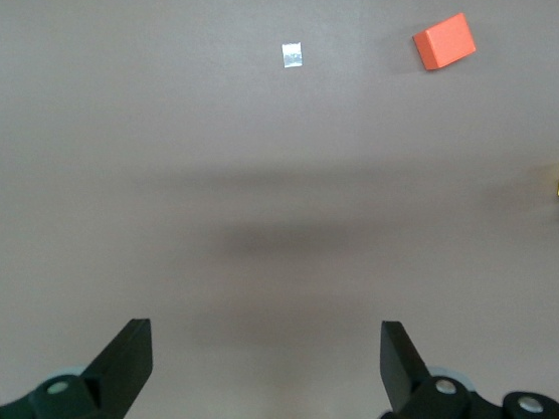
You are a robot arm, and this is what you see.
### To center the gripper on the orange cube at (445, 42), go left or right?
Right

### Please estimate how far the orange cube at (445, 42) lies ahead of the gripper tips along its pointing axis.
Approximately 12.9in

